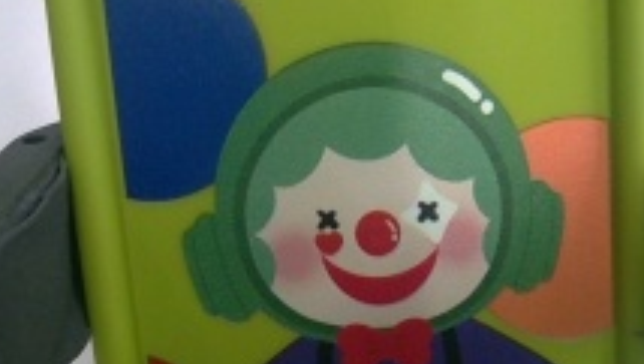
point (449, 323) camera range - 0.086 meters
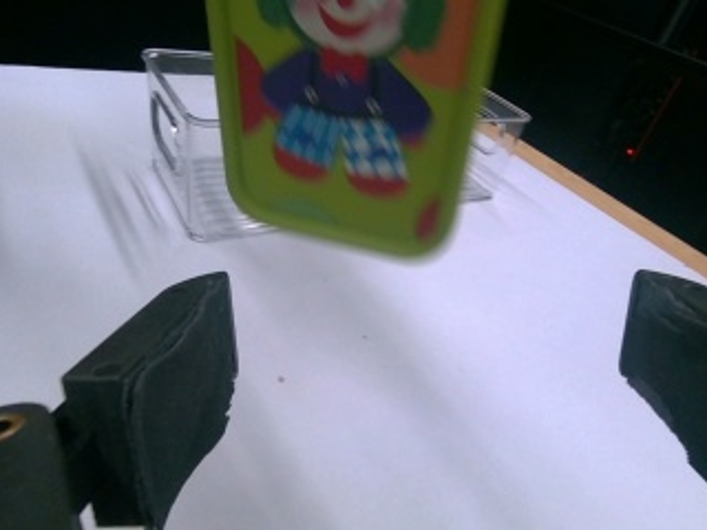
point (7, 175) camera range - 0.289 meters
